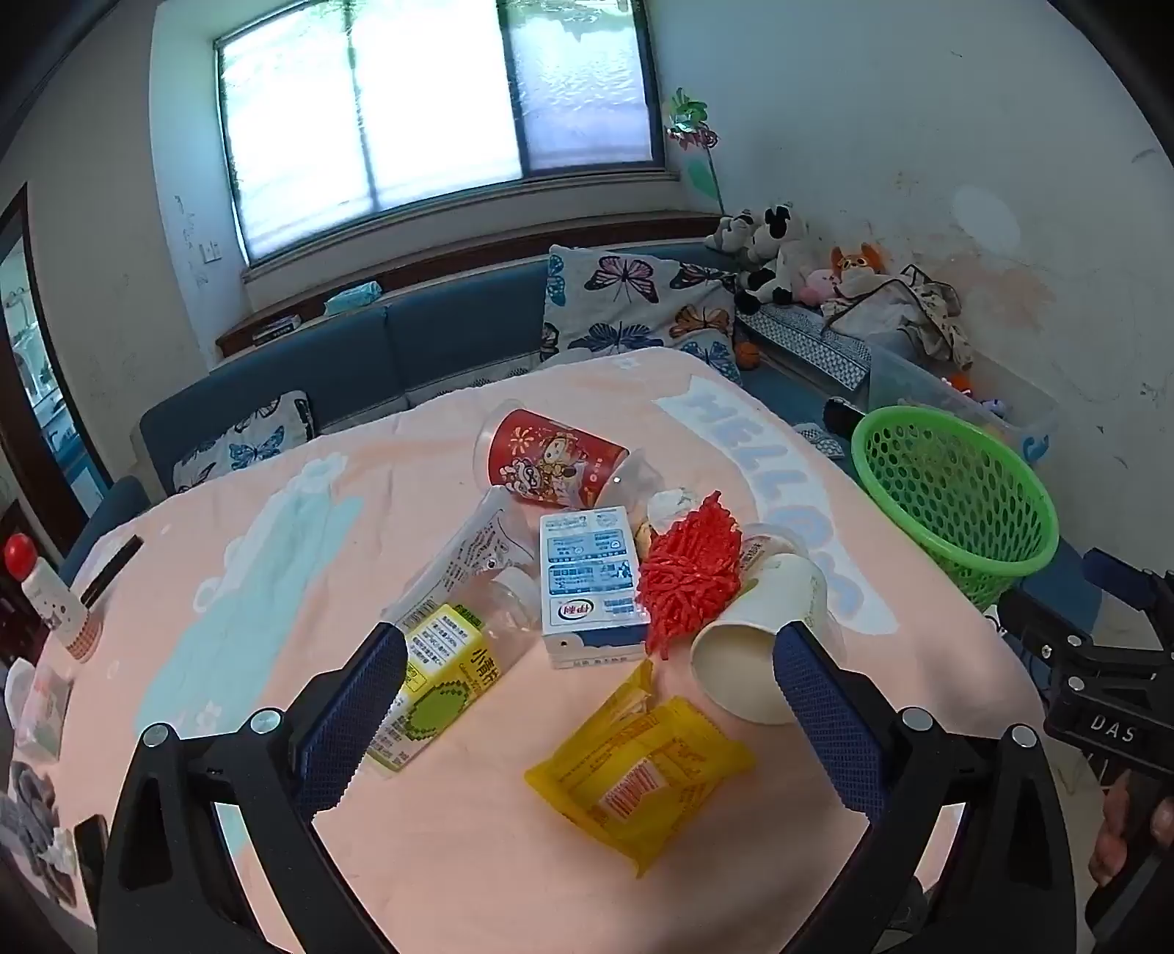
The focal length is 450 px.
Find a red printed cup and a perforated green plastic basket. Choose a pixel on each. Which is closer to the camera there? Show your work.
Red printed cup: at (532, 455), depth ≈ 35.8 cm
Perforated green plastic basket: at (952, 485), depth ≈ 44.6 cm
Comparison: 35.8 < 44.6
Closer: red printed cup
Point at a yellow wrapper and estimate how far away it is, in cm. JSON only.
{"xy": [633, 773], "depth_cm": 18.6}
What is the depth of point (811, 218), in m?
1.09
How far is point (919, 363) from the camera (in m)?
0.84
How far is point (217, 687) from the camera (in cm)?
26.7
